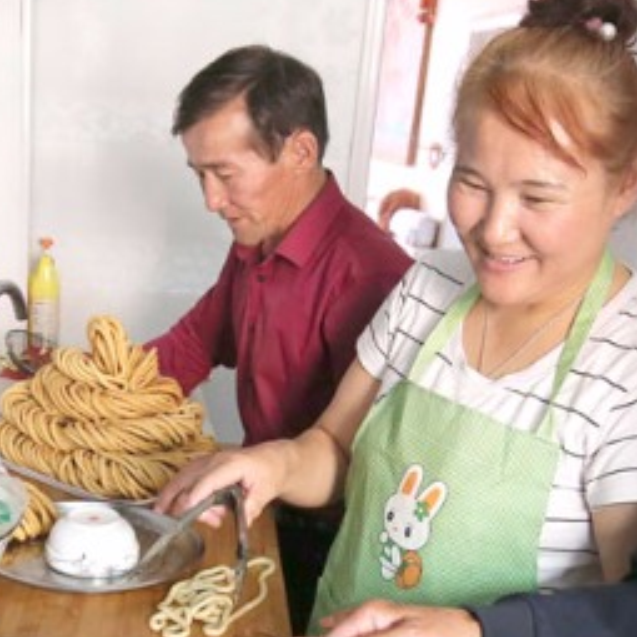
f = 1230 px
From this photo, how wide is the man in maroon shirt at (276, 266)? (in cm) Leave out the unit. 42.4
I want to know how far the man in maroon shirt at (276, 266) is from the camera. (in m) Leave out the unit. 1.942
